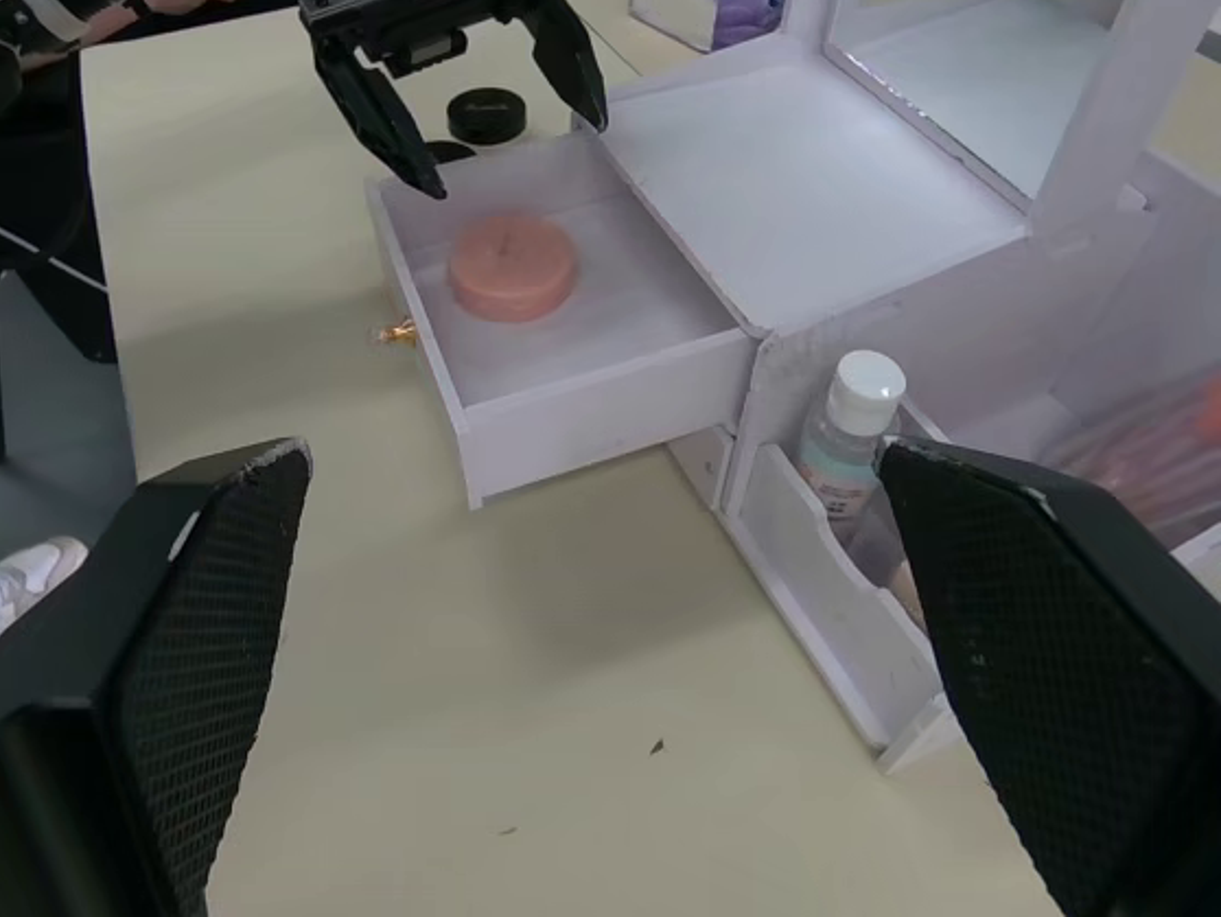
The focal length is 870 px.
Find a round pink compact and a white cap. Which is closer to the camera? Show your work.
Round pink compact: pixel (513, 270), depth ≈ 35.8 cm
White cap: pixel (867, 386), depth ≈ 28.0 cm
Depths: 28.0 < 35.8
Answer: white cap
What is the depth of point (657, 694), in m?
0.33
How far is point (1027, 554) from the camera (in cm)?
7.5
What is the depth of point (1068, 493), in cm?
7.6
